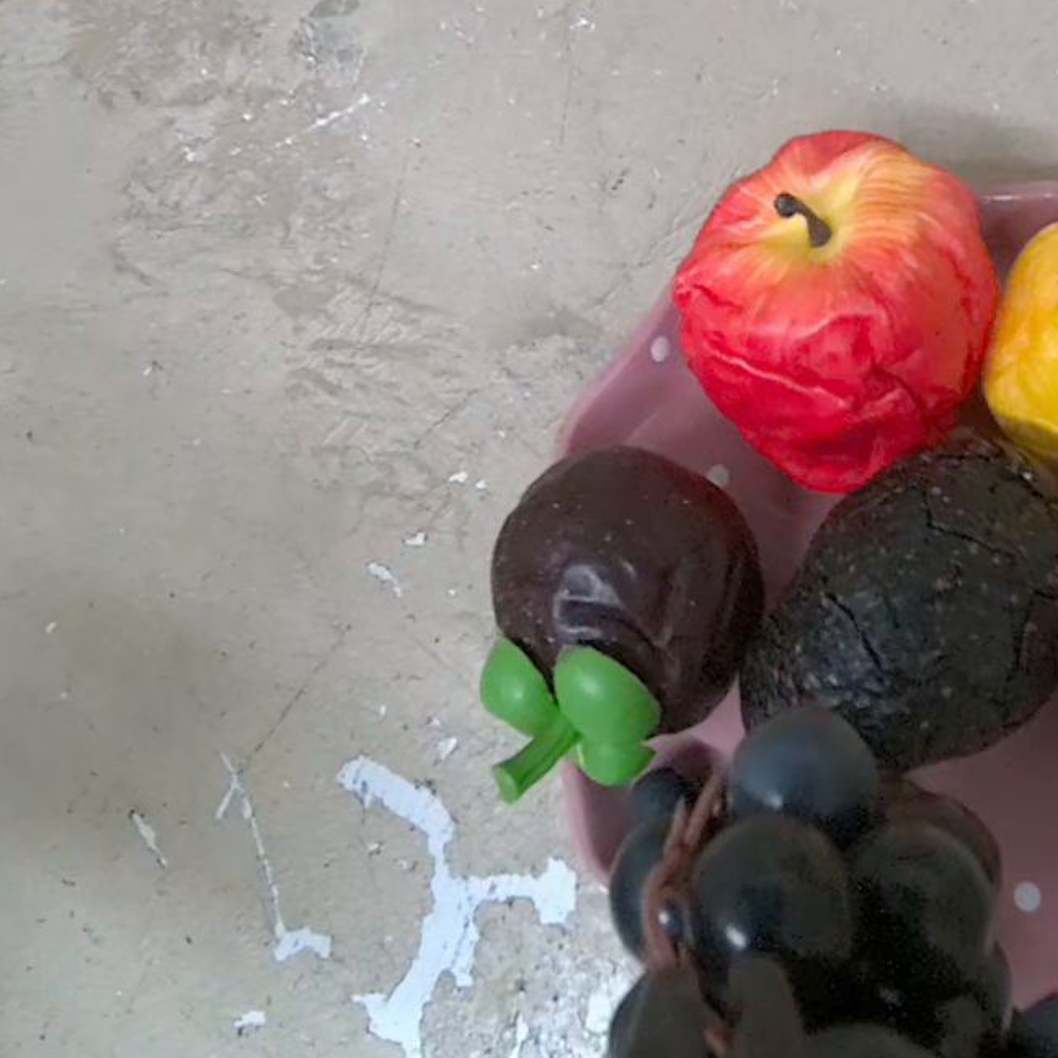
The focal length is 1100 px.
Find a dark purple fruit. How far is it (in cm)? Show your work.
Position in the image: (804, 768)
Endpoints: (736, 747), (881, 793)
Size in pixels = √((881 - 736)² + (793 - 747)²) = 152 px
Physical size ≈ 1.8 cm
Distance from the camera = focal length × physical size / size in pixels = 1100 × 1.8 / 152 = 13.0 cm
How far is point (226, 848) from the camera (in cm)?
29.3
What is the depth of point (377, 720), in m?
0.295
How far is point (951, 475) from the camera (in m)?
0.226
